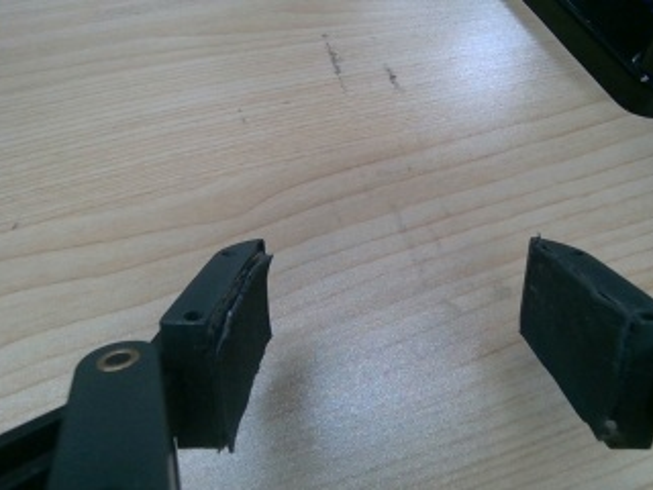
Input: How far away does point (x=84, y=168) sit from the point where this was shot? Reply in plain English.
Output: The camera is 16.2 cm from point (x=84, y=168).
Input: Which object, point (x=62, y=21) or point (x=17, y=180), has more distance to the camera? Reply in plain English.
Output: My answer is point (x=62, y=21).
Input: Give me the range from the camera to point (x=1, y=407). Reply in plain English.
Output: Roughly 11.9 cm.
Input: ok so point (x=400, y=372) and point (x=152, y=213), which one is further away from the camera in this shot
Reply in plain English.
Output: The more distant is point (x=152, y=213).
